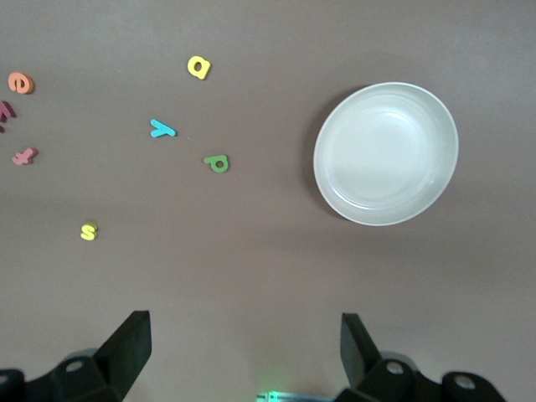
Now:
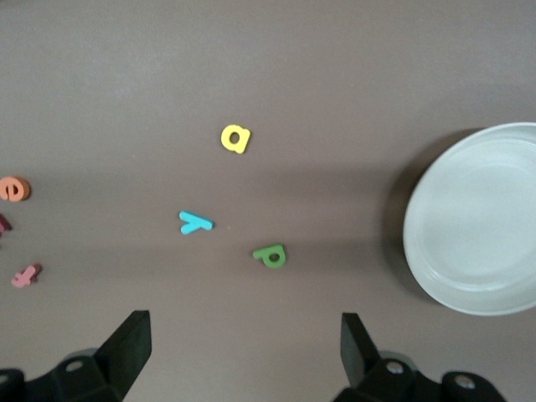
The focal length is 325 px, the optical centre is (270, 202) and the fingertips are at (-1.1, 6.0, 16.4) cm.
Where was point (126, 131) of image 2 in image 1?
[115, 50]
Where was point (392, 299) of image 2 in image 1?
[305, 210]
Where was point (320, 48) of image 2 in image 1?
[267, 6]
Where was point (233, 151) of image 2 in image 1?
[196, 76]
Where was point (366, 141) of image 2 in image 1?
[295, 82]
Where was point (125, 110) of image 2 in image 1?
[115, 33]
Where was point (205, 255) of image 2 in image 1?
[168, 156]
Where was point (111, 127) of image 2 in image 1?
[104, 45]
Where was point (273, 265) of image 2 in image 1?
[218, 170]
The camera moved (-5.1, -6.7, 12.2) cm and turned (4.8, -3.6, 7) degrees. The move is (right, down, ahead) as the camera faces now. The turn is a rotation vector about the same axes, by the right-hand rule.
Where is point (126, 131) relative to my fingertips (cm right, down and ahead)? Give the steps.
Same point in image 1: (115, 50)
Lens distortion: small, but the point shifts too little to triangulate reliably
Depth ≈ 32.0 cm
Right of the camera = (x − centre x) × depth ÷ focal length = (126 − 270) × 32.0 ÷ 325 = -14.2 cm
Down from the camera = (y − centre y) × depth ÷ focal length = (131 − 202) × 32.0 ÷ 325 = -7.0 cm
From the fingertips = (right, down, depth) − fingertips = (-14.2, -7.0, 32.0) − (-1.1, 6.0, 16.4) = (-13.1, -13.0, 15.6) cm
If I closed now, would that point be between the fingertips? no
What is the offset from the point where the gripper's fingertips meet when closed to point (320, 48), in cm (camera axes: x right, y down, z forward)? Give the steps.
Same point in image 1: (267, 6)
Lens distortion: small
With the camera's turn undone = (267, 6) rotated by (-4.8, 3.6, -7) degrees = (266, 42)
Parallax in x = 266 − 320 = -54 px
Pixels from centre = 266 − 270 = -4 px
Depth = (focal length × move right − pixels from centre × move ahead) ÷ parallax = (325 × (-5.1) − (-4) × 12.2) ÷ (-54) = (-1657.5 − (-48.8)) ÷ (-54) = -1608.7 ÷ (-54) = 29.8 cm
Right of the camera ≈ 4.6 cm
Down from the camera ≈ -14.3 cm
From the fingertips = (right, down, depth) − fingertips = (4.6, -14.3, 29.8) − (-1.1, 6.0, 16.4) = (5.7, -20.3, 13.4) cm
If I closed now, would that point be between the fingertips? no
